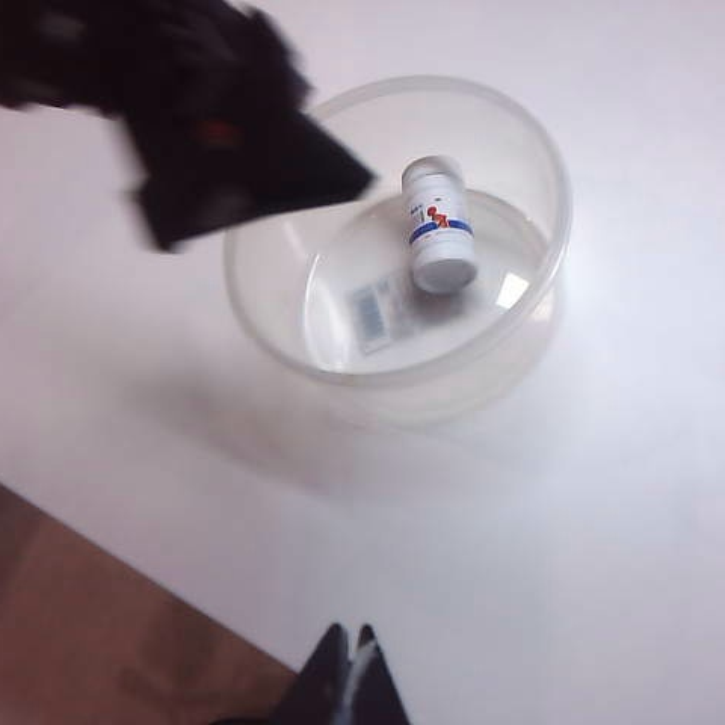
Give me the longest visible dimension of the bottle @ column 434, row 188. Report lengths in inches. Leave out the unit. Answer: 2.8
Determine the physical width of the bottle @ column 434, row 188. Report lengths in inches. Leave out the unit. Answer: 1.1
Looking at this photo, what's the depth of the bottle @ column 434, row 188 (inches)? Leave out the unit. Answer: 13.3
